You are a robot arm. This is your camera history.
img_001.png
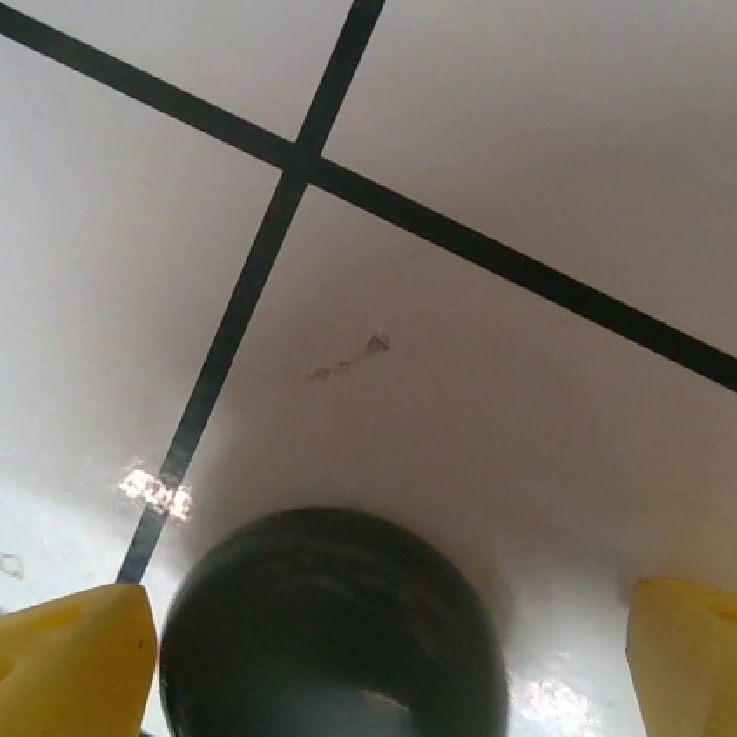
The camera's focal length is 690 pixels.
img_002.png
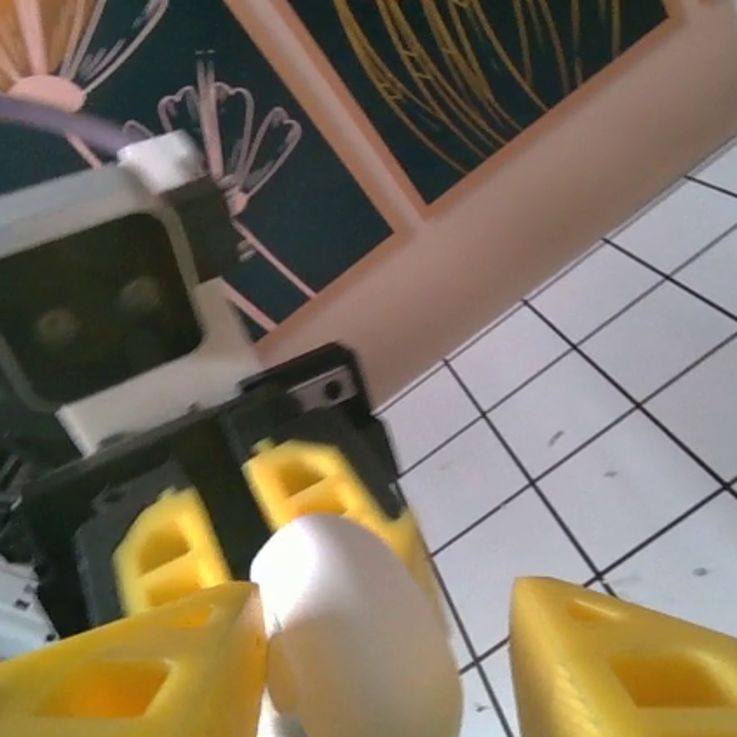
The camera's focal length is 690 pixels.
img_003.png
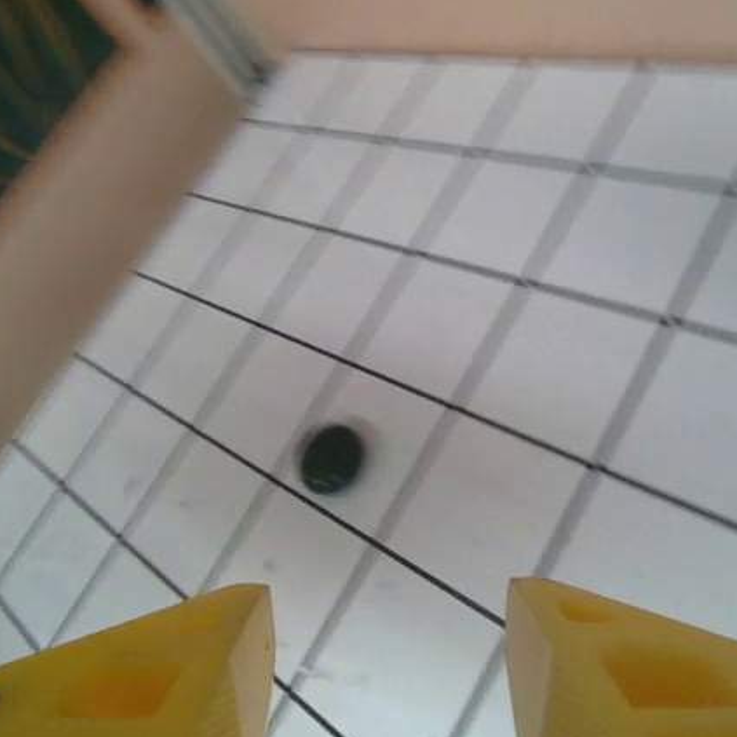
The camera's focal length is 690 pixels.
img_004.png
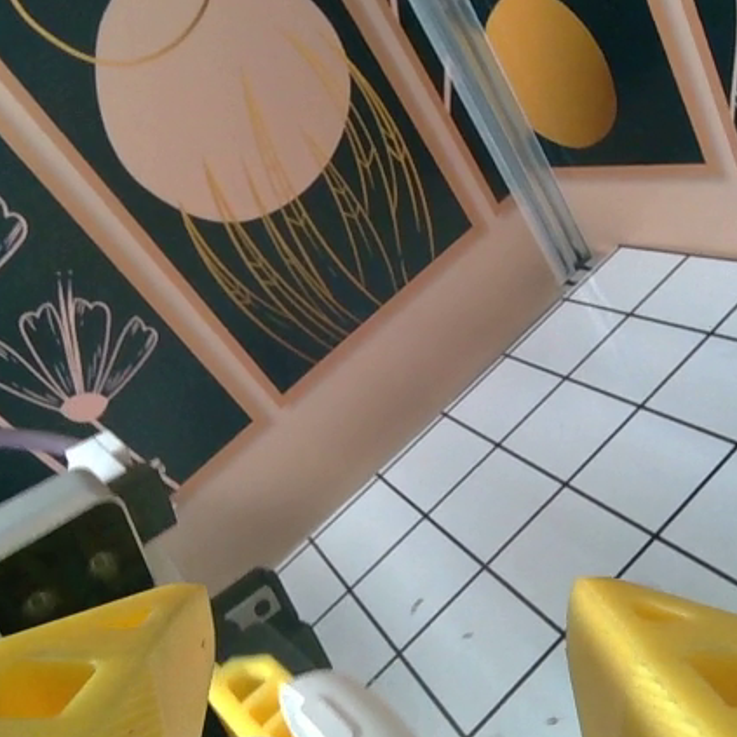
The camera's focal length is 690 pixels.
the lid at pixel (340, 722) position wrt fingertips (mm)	left: 9, down: 55 and forward: 24
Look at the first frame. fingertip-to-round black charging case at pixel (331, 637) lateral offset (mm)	left: 7
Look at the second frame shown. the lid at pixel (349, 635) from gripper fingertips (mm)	6
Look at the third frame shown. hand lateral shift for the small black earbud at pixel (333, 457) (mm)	left: 30
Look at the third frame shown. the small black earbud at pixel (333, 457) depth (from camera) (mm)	454
